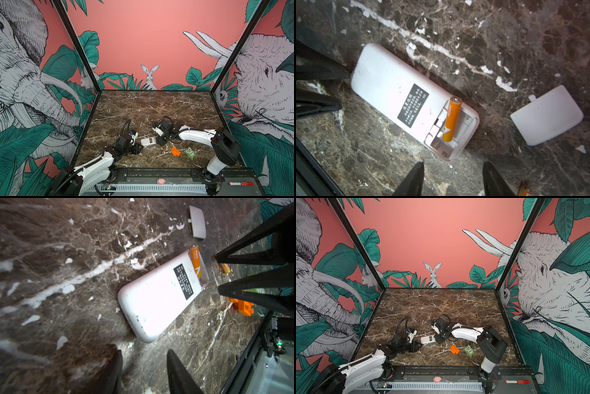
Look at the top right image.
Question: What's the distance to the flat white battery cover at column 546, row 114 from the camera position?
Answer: 3.8 inches

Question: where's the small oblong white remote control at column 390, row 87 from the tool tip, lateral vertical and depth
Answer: left 2.3 inches, up 2.1 inches, forward 1.7 inches

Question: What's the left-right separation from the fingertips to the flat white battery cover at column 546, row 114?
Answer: right 3.3 inches

